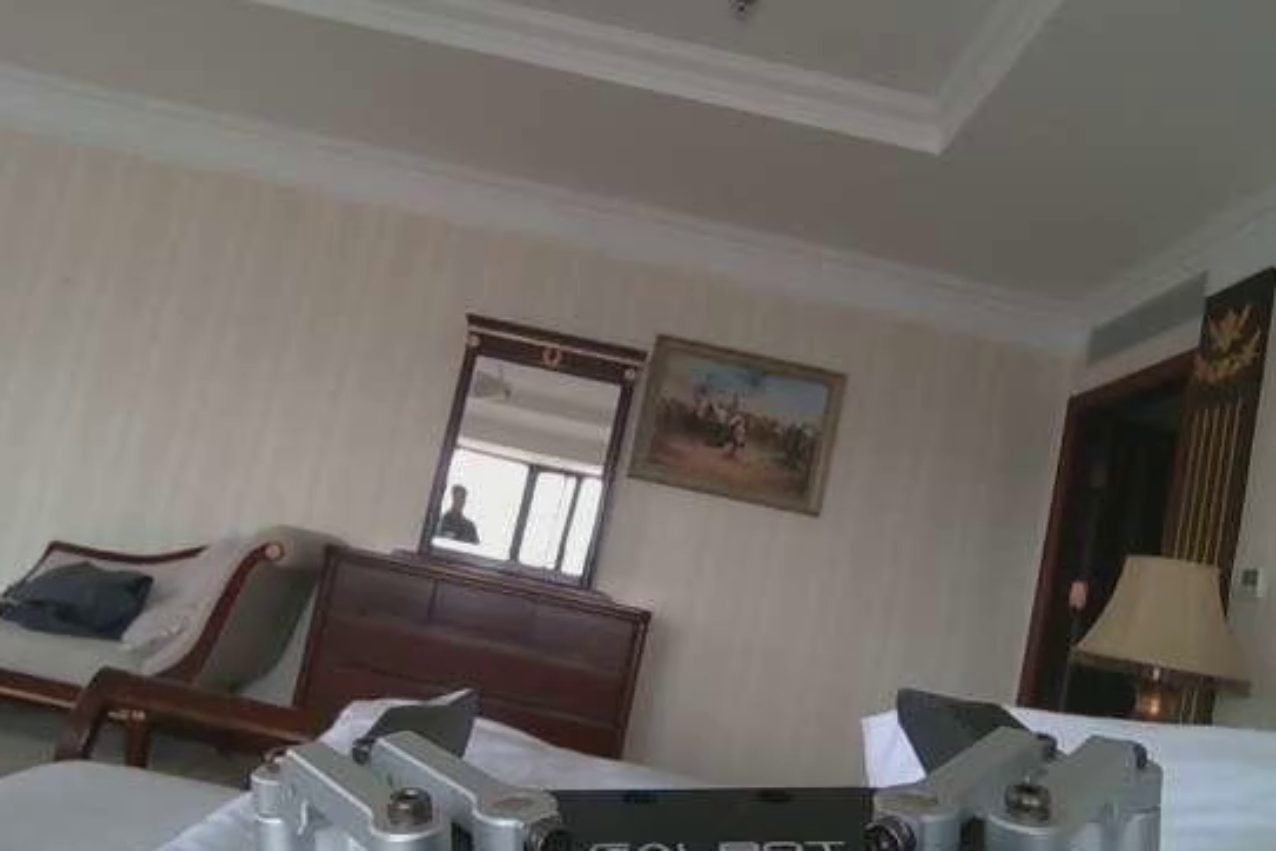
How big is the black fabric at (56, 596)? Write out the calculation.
Actual span ≈ 45.4 cm
Edge pixels: (4, 591), (142, 606)
Span in the image = √((142 - 4)² + (606 - 591)²) = 139 px
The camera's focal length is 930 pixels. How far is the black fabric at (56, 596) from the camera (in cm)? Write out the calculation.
Depth = focal length · actual span / span in the image = 930 · 45.4 / 139 = 303.8 cm
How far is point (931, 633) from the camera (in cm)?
378.0
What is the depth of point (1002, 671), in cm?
377.6
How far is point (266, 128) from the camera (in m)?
3.805
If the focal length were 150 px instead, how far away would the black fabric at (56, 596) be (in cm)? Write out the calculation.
Depth = focal length · actual span / span in the image = 150 · 45.4 / 139 = 49.0 cm
